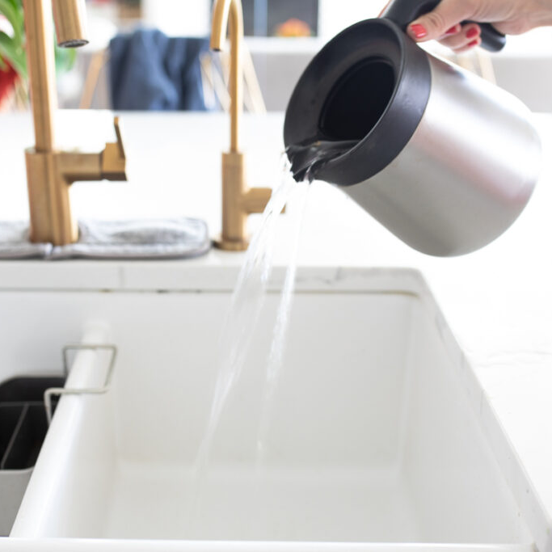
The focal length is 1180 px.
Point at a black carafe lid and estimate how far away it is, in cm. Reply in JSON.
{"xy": [359, 101], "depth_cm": 111.9}
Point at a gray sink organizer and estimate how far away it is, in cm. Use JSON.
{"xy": [9, 451], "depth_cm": 118.9}
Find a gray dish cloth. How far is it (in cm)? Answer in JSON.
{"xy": [86, 246], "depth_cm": 125.0}
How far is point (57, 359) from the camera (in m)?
1.273
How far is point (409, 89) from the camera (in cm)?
100.3
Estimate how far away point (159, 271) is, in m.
1.232
